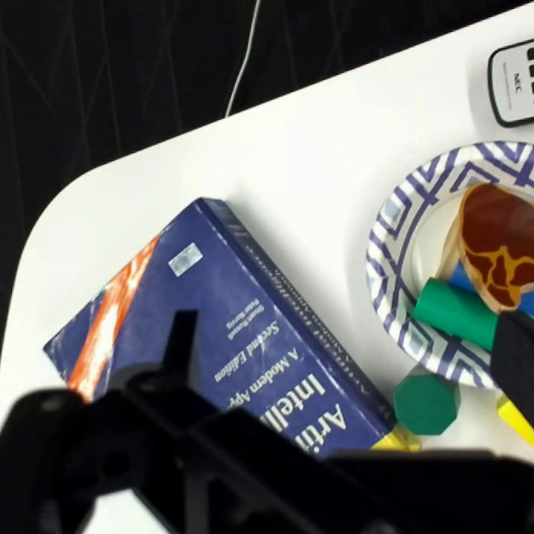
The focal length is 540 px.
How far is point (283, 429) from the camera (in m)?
0.384
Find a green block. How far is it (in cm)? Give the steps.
Pixel: (426, 403)
Opposite edges: (411, 434), (438, 376)
Apparent size = √((438 - 411)² + (434 - 376)²) = 64 px
True size ≈ 4.1 cm
Depth = focal length × true size / apparent size = 540 × 4.1 / 64 = 34.6 cm
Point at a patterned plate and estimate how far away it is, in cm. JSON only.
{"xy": [394, 222], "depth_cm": 36.5}
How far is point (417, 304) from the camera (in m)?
0.364
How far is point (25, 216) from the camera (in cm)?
164.2
